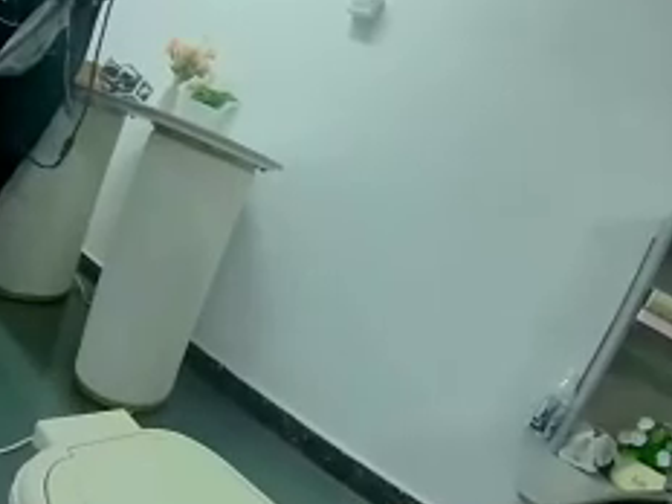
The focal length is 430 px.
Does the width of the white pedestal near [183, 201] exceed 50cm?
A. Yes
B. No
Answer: B
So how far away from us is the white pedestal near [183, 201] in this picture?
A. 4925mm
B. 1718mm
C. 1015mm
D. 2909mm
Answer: C
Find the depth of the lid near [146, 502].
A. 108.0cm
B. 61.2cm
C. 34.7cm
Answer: C
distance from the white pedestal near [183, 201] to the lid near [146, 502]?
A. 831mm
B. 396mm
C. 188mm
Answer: A
